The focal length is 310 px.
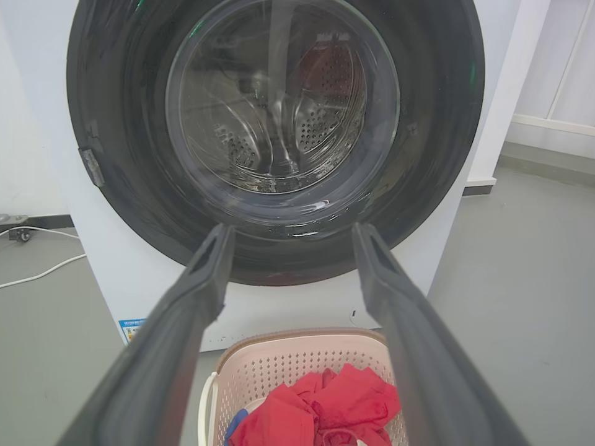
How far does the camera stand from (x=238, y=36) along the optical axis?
1.186 feet

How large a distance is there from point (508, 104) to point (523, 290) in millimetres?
698

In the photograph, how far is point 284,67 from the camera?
0.395 meters

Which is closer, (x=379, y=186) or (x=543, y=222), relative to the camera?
(x=379, y=186)

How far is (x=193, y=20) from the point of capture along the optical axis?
334mm

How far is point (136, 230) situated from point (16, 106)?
0.777m

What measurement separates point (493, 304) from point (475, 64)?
0.661 meters

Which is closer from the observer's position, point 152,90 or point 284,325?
point 152,90

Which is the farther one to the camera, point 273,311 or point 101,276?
point 273,311

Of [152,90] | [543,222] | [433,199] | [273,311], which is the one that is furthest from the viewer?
[543,222]

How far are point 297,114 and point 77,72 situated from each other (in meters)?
0.266

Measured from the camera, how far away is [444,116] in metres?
0.385

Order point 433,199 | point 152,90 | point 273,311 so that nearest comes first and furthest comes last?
point 152,90 < point 433,199 < point 273,311

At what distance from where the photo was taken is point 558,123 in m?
1.487

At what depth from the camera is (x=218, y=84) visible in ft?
1.293

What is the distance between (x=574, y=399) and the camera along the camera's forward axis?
57.7cm

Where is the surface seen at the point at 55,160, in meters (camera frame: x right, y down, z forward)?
(-0.308, -0.079, 0.376)

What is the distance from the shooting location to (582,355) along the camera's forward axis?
2.143ft

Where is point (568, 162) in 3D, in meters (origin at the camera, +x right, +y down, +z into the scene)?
(1.354, -0.302, 1.468)

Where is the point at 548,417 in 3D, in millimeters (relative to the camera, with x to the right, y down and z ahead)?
(466, 363, 550)

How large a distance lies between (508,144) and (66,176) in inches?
76.85

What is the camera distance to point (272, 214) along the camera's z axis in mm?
491

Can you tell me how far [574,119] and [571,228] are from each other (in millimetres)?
763
